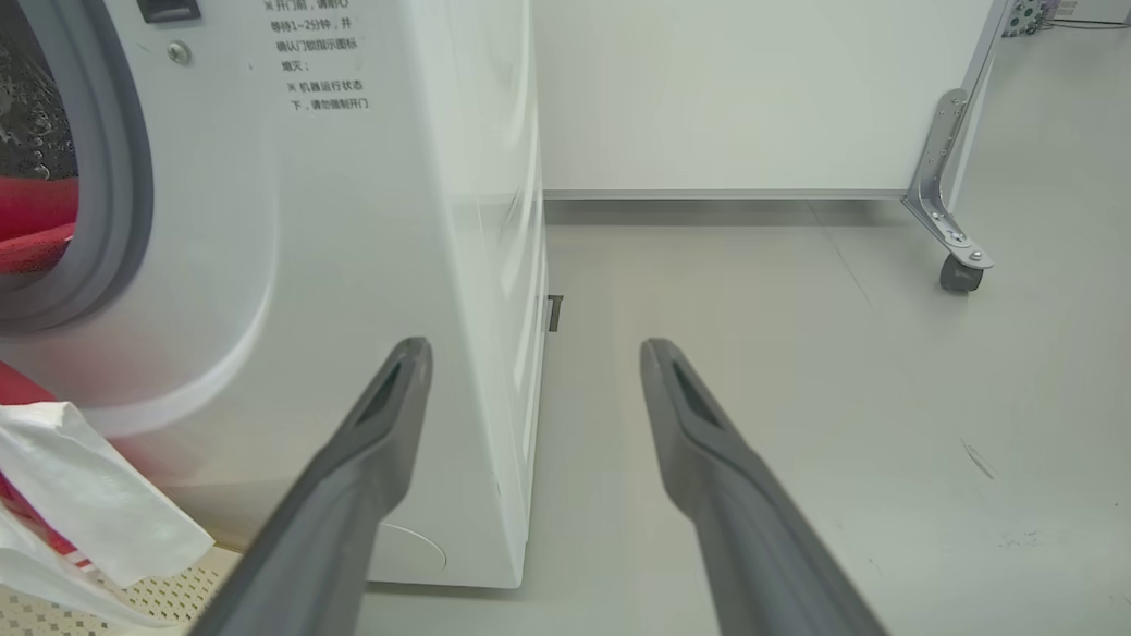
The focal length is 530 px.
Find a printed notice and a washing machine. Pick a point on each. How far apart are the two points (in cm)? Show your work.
Printed notice: at (309, 13), depth ≈ 17.4 cm
Washing machine: at (256, 68), depth ≈ 18.6 cm
Difference in the image plane ≈ 2.6 cm
Depth difference = 18.6 − 17.4 = 1.2 cm
Total distance = √(difference in the image plane² + depth difference²) = √(2.6² + 1.2²) = 2.9 cm
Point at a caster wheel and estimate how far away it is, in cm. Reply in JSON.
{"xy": [962, 277], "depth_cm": 69.7}
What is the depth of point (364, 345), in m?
0.27
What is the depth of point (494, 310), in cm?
32.8
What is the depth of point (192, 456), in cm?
34.1
